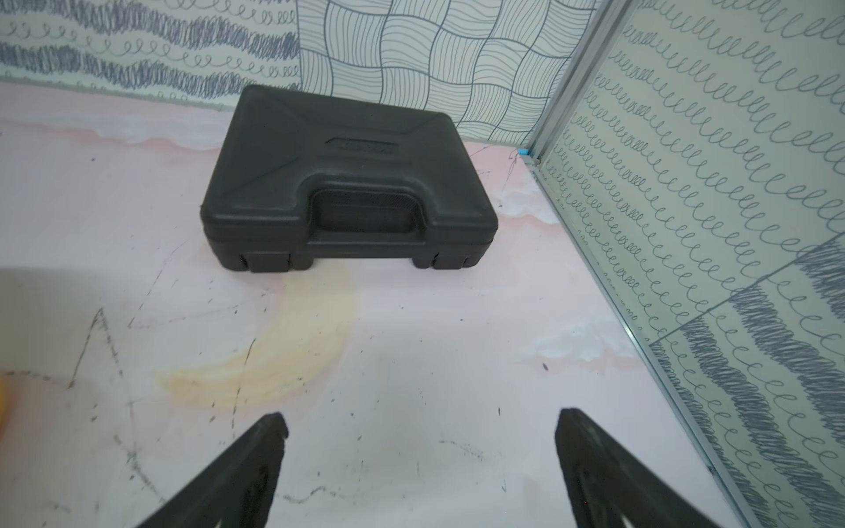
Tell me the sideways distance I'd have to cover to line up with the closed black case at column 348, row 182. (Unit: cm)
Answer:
For the closed black case at column 348, row 182: 6.3 cm left.
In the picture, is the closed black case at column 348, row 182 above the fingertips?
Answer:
Yes.
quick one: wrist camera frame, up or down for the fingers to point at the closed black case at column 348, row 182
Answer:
Go up to aim at the closed black case at column 348, row 182.
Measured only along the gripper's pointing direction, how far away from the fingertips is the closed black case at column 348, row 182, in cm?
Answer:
About 19.7 cm.
